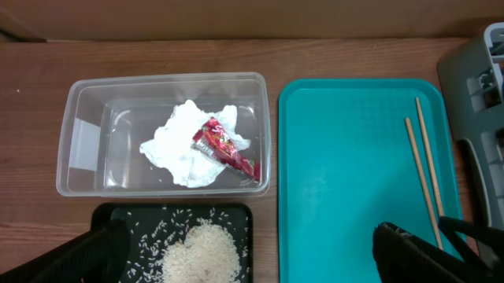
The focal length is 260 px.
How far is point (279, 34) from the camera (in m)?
0.520
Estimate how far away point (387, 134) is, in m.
0.473
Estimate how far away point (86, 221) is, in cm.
46.0
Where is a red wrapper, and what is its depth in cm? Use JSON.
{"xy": [214, 144], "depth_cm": 42.7}
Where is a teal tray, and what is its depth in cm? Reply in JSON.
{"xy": [350, 188], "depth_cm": 45.4}
